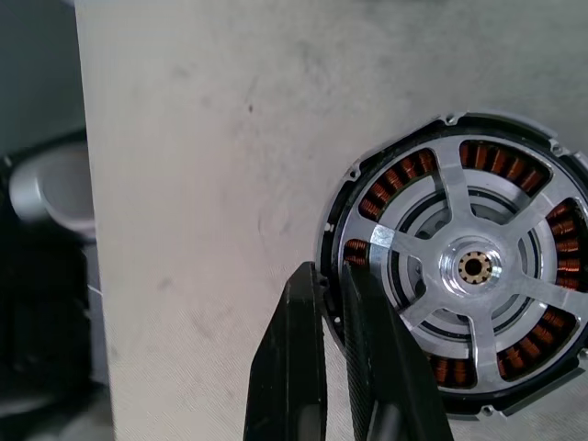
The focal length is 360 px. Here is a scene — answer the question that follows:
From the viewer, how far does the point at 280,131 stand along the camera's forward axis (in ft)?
0.631

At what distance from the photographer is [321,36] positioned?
0.192 metres

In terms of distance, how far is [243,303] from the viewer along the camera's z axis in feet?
0.612

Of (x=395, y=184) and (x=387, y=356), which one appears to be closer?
(x=387, y=356)

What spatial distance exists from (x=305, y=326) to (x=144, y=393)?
0.163 m

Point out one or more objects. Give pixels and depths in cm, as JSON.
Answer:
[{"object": "rotor", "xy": [473, 266], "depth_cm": 9.0}, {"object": "housing", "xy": [342, 197], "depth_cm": 9.7}]

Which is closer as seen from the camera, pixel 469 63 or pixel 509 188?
pixel 509 188

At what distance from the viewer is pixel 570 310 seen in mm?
88

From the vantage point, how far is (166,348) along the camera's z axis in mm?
195

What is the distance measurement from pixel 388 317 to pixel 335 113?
0.134 metres

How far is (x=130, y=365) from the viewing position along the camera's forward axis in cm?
19.7

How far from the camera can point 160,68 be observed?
0.711 ft

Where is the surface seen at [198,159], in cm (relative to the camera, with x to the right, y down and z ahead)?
(-5.1, -3.4, 20.3)

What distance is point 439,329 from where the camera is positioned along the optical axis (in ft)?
0.308

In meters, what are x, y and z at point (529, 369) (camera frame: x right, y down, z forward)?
(0.059, 0.037, 0.088)

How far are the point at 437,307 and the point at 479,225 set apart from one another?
0.075ft

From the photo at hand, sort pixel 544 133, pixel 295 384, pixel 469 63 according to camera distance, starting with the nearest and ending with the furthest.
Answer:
1. pixel 295 384
2. pixel 544 133
3. pixel 469 63

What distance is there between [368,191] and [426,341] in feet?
0.137
